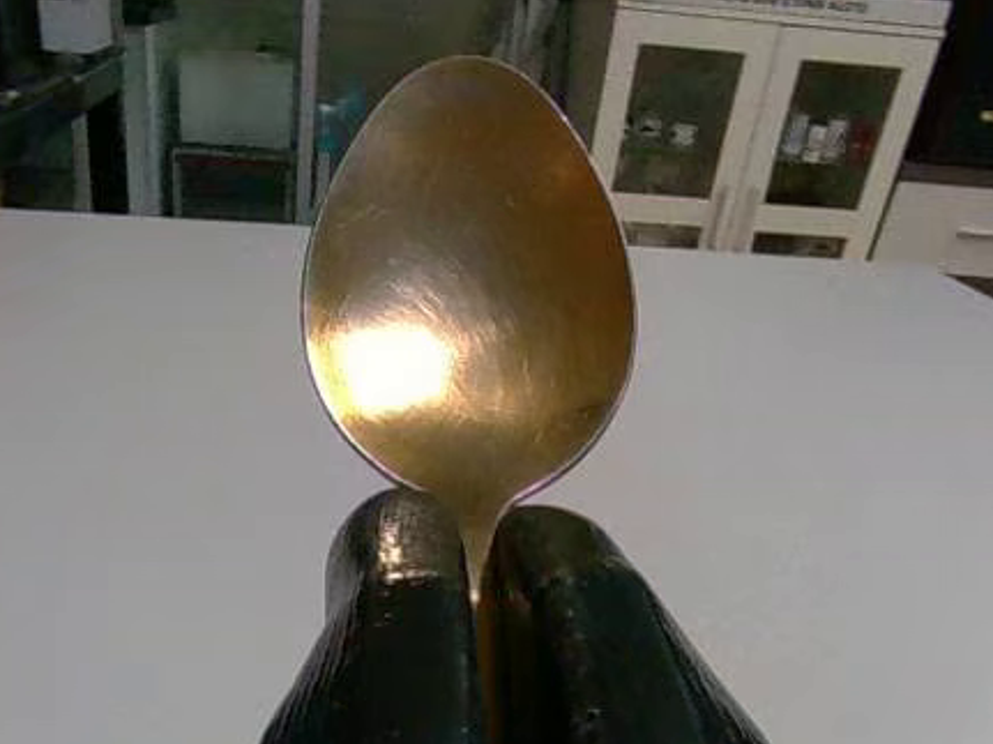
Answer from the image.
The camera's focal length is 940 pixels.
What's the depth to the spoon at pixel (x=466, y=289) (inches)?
4.8 in
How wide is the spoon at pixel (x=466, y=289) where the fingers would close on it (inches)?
1.9 in
